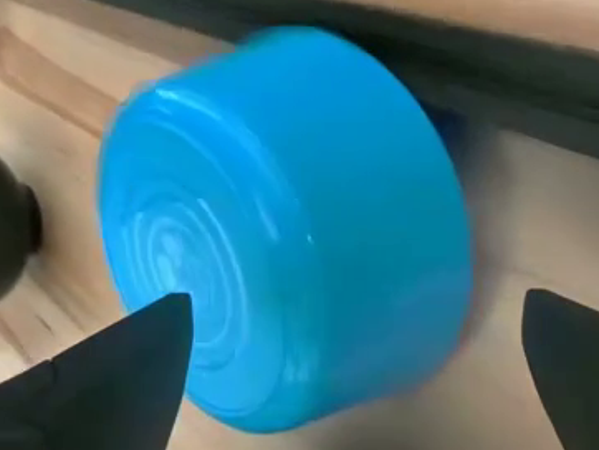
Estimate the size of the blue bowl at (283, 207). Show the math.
True size ≈ 9.0 cm
Opposite edges: (207, 62), (365, 399)
Apparent size = √((365 - 207)² + (399 - 62)²) = 372 px
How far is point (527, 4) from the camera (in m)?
0.125
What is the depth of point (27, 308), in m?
0.357
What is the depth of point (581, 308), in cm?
9.4
